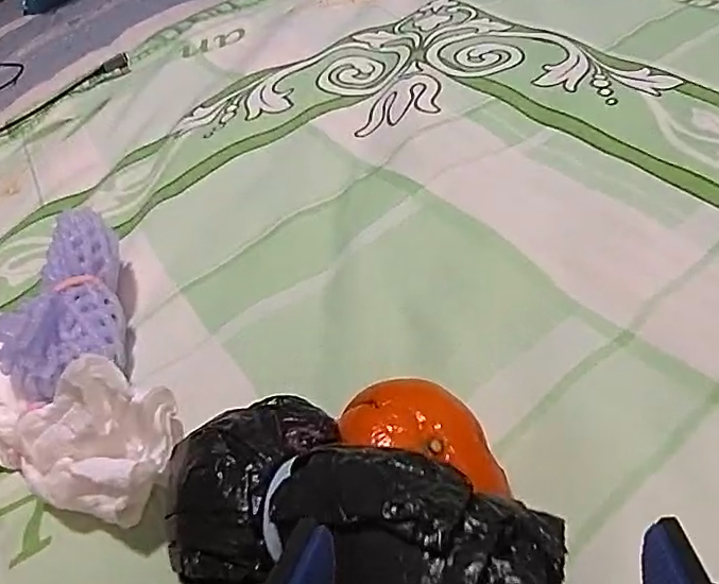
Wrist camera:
### what's the real distance the point at (715,498) to the point at (193,232)
Answer in cm. Answer in a sentence.
The distance from the point at (715,498) to the point at (193,232) is 28.2 cm.

### is the point at (263,429) more distant from the lens than the point at (193,232)
Answer yes or no.
No

### camera to the point at (715,498) distance pls
Answer in cm. Answer in a sentence.
The image puts the point at (715,498) at a depth of 17.0 cm.

